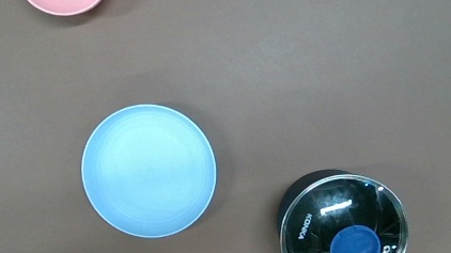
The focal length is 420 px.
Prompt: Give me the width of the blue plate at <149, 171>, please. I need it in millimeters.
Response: Around 200 millimeters

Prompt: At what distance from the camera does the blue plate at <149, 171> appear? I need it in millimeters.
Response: Around 626 millimeters

